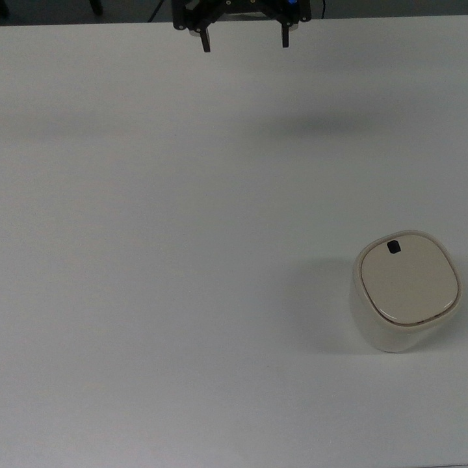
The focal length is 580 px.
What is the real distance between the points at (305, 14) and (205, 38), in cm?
11.9
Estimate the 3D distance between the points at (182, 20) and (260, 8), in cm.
8.8
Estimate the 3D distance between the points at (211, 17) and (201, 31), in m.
0.033
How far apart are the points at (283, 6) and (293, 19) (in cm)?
1.9
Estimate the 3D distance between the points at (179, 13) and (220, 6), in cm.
4.9
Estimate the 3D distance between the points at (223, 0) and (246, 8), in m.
0.032
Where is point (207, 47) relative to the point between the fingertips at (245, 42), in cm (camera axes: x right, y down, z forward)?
-4.4, 1.1, -1.3
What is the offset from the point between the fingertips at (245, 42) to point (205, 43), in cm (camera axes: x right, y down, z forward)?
-4.5, 0.8, -2.2
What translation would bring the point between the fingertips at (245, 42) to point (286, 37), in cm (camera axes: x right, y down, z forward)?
5.0, -0.2, -1.2
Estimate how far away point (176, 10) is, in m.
0.618
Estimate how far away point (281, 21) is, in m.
0.648
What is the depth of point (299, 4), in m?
0.628
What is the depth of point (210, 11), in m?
0.620
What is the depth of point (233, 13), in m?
0.631
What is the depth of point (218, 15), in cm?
62.4
